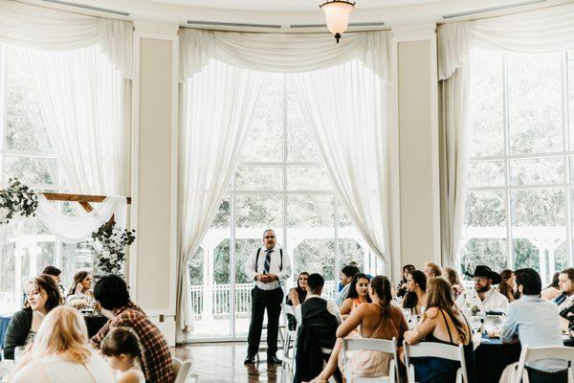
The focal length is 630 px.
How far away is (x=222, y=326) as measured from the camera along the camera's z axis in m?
9.70

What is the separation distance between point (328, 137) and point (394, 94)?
46.3 inches

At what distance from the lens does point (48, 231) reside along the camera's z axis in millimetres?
8727

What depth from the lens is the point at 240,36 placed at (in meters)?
9.62

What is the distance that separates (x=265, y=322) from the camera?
9.80 metres

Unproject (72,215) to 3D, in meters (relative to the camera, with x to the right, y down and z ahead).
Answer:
(-3.00, 0.34, 8.85)

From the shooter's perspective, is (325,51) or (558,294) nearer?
(558,294)

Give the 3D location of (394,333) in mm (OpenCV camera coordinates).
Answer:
(843, 1113, 4961)

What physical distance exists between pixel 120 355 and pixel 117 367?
0.07 meters

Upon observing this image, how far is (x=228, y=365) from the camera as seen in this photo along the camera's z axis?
306 inches

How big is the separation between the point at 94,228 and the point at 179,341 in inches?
82.3

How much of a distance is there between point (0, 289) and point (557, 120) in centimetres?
800

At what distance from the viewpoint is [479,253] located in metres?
9.46

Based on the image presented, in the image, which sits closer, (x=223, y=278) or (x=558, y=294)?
(x=558, y=294)

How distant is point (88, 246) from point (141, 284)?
0.90 meters

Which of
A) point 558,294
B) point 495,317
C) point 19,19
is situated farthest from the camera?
point 19,19

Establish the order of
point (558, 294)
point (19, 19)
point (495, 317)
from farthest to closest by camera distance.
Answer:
point (19, 19) → point (558, 294) → point (495, 317)

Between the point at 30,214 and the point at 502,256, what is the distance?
21.5 feet

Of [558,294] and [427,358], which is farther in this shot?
[558,294]

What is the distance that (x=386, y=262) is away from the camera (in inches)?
368

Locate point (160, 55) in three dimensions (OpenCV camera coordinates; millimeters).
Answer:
(-1835, -1973, 9164)

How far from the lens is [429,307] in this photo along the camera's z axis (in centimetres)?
470

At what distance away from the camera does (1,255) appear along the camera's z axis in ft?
27.1
